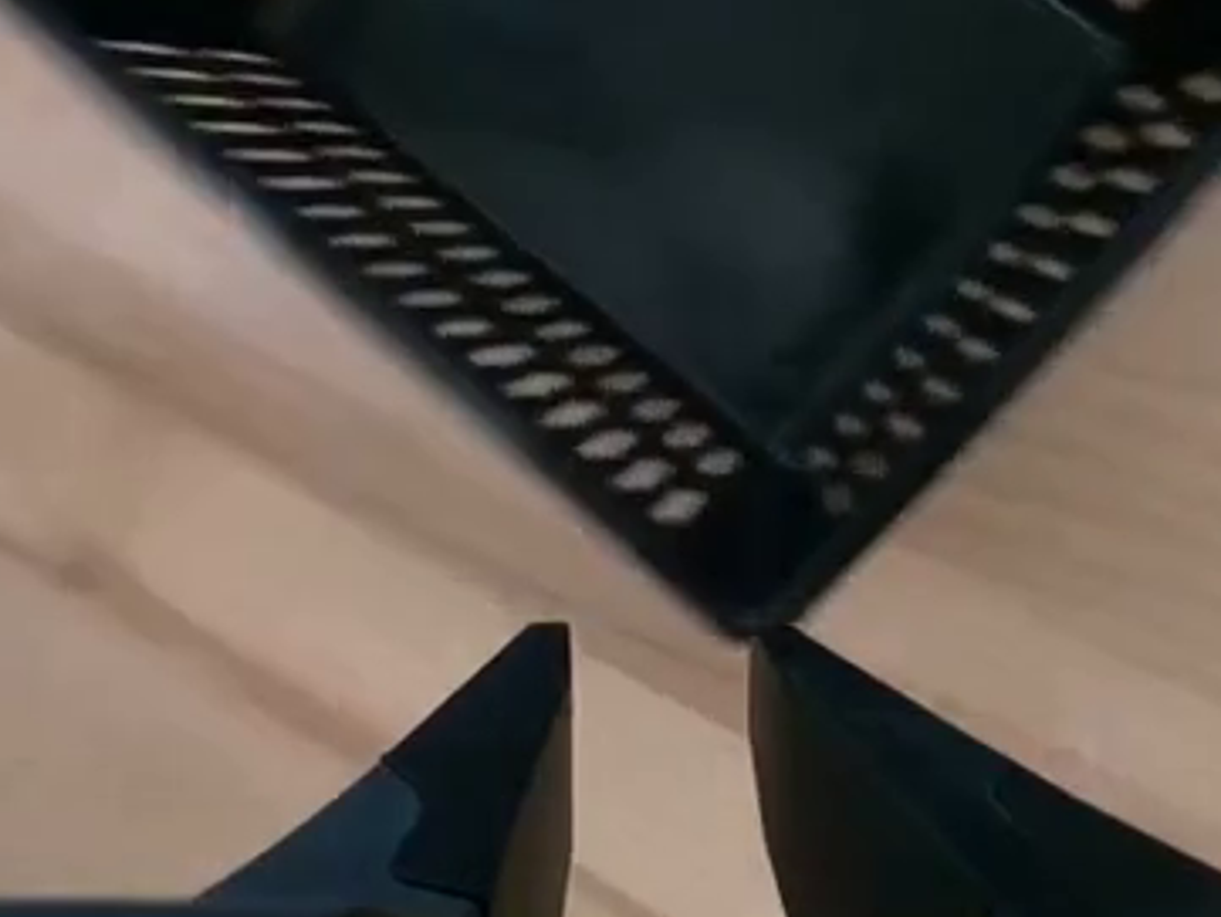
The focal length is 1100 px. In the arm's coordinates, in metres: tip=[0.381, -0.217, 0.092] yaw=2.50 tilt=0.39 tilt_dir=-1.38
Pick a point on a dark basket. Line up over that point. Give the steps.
Dark basket: pixel (725, 147)
Where the gripper would land: (737, 602)
Error right in the image ≈ -0.009 m
Error up in the image ≈ 0.074 m
Image right, in the arm's axes = (cos(yaw), sin(yaw)) = (cos(2.50), sin(2.50)) = (-0.801, 0.598)
Image up, in the arm's axes = (-sin(yaw), cos(yaw)) = (-0.598, -0.801)
Move = error right × image right + error up × image up = -0.009 × (-0.801, 0.598) + 0.074 × (-0.598, -0.801) = (-0.037, -0.065) m
Goal = tip + move = (0.381, -0.217) + (-0.037, -0.065) = (0.344, -0.282) m
Distance to move = √((-0.037)² + (-0.065)²) = 0.075 m
Lined up before moving (within 0.02 m)? 0.075 ≥ 0.02, so no
